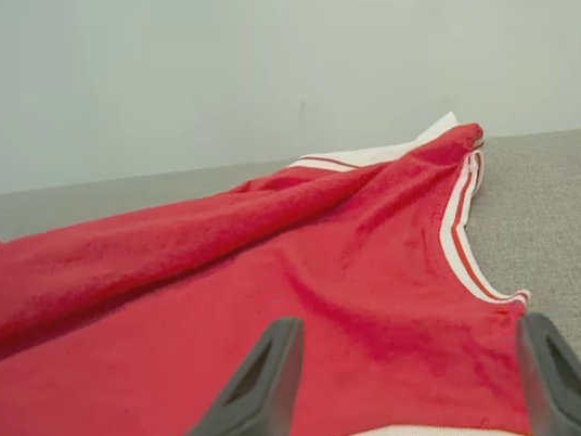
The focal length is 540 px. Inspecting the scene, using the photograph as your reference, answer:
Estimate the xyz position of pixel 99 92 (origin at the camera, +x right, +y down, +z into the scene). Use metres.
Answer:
(-0.221, -0.145, 0.749)

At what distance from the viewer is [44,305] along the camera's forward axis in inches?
11.49

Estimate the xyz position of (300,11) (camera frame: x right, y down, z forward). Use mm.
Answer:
(17, -226, 648)

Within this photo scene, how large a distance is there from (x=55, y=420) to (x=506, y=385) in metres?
0.19

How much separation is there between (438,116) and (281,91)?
0.19 metres

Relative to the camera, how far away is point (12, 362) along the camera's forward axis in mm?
280

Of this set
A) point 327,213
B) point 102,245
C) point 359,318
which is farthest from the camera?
point 327,213

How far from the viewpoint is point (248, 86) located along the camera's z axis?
2.288ft

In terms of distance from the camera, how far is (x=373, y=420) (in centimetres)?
19.5

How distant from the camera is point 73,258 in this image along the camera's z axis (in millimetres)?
305

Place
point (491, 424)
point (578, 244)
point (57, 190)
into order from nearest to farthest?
point (491, 424)
point (578, 244)
point (57, 190)

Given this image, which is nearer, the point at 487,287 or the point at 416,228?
the point at 487,287

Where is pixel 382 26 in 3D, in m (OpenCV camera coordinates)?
(0.105, -0.213, 0.629)

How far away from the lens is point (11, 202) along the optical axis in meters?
0.55

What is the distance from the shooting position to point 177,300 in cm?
29.2

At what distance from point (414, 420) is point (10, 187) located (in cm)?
77.6

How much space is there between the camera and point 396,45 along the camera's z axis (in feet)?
2.08

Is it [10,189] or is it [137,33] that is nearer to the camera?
[137,33]

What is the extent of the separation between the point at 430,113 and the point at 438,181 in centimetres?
33.4

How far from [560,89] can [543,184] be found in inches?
12.83

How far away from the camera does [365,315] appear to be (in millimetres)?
237

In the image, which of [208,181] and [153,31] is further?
[153,31]

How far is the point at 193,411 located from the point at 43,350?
9.5 cm
